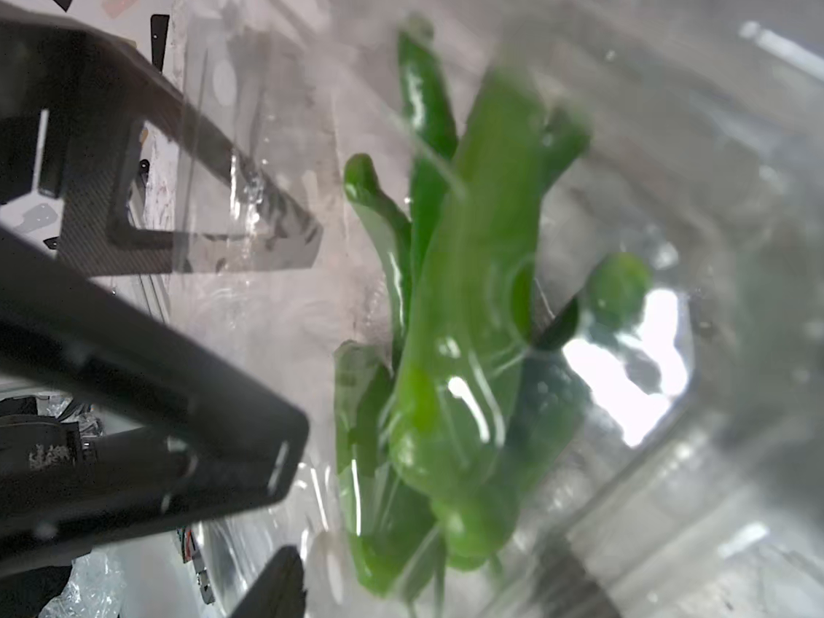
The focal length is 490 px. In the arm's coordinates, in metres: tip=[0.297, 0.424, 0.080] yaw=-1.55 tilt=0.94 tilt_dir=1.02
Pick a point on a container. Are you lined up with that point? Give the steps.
Container: at (765, 300)
Where the gripper would land if it went straight down: (587, 489)
Error right in the image ≈ 0.041 m
Error up in the image ≈ 0.049 m
Image right, in the arm's axes = (cos(yaw), sin(yaw)) = (cos(-1.55), sin(-1.55)) = (0.021, -1.000)
Image up, in the arm's axes = (-sin(yaw), cos(yaw)) = (1.000, 0.021)
Move = error right × image right + error up × image up = 0.041 × (0.021, -1.000) + 0.049 × (1.000, 0.021) = (0.050, -0.040) m
Target = tip + move = (0.297, 0.424) + (0.050, -0.040) = (0.347, 0.384) m
Distance to move = √(0.050² + (-0.040)²) = 0.064 m
Lined up (within 0.02 m)? 0.064 ≥ 0.02, so no
